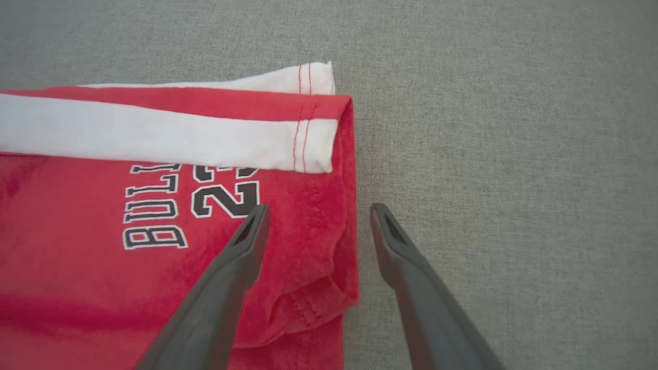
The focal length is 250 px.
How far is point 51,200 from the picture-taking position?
0.113 m

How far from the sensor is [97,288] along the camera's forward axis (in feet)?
0.325

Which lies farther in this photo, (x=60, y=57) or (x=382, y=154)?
(x=60, y=57)

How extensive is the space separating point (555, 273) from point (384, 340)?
0.082 metres

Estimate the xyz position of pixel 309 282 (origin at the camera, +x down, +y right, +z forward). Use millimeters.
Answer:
(38, -7, 97)

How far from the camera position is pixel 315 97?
0.110m

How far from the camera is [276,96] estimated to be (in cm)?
11.2

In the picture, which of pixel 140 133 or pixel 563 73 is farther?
pixel 563 73

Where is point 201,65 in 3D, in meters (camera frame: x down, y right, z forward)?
(-0.070, -0.074, 0.146)

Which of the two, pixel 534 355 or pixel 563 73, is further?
pixel 563 73

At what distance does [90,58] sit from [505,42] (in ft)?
0.861

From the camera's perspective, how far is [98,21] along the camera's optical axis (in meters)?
0.165

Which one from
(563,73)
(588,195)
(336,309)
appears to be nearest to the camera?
(336,309)

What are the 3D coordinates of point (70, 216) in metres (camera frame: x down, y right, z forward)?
(0.015, -0.117, 0.110)

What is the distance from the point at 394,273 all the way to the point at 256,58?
138 mm

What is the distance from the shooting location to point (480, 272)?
11.0cm

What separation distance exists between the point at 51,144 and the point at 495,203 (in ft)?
0.706

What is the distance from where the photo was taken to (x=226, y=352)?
0.216 ft

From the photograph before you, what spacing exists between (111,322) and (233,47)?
152mm

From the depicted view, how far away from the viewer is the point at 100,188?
0.114 metres

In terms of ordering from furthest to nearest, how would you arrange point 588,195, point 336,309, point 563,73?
point 563,73 → point 588,195 → point 336,309

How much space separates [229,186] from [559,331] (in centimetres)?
15.6

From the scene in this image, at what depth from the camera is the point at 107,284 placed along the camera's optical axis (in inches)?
3.92
